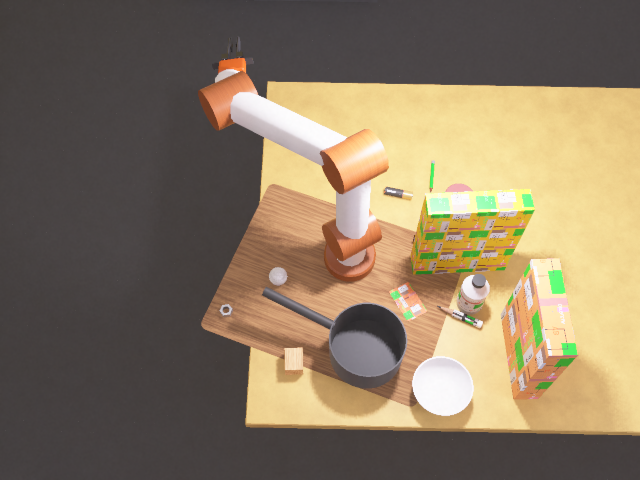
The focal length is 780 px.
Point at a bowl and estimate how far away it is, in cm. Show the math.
Position in the image: (442, 385)
Endpoints: (421, 364), (464, 407)
Span in pixels = √((464 − 421)² + (407 − 364)²) = 61 px
Actual span ≈ 13.0 cm
Depth = focal length × actual span ÷ span in pixels = 780 × 13.0 ÷ 61 = 166.2 cm
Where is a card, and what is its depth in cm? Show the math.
Position in the image: (408, 301)
Endpoints: (399, 287), (417, 316)
Span in pixels = √((417 − 399)² + (316 − 287)²) = 34 px
Actual span ≈ 8.0 cm
Depth = focal length × actual span ÷ span in pixels = 780 × 8.0 ÷ 34 = 183.5 cm
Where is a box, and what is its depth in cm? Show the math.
Position in the image: (470, 230)
Endpoints: (415, 234), (524, 229)
Span in pixels = √((524 − 415)² + (234 − 229)²) = 109 px
Actual span ≈ 23.4 cm
Depth = focal length × actual span ÷ span in pixels = 780 × 23.4 ÷ 109 = 167.4 cm
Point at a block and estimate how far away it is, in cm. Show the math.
Position in the image: (293, 361)
Endpoints: (294, 348), (294, 374)
Span in pixels = 374 − 348 = 26 px
Actual span ≈ 5.7 cm
Depth = focal length × actual span ÷ span in pixels = 780 × 5.7 ÷ 26 = 171.0 cm
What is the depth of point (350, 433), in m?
2.374
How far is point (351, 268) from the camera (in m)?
1.824
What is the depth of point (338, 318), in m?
1.714
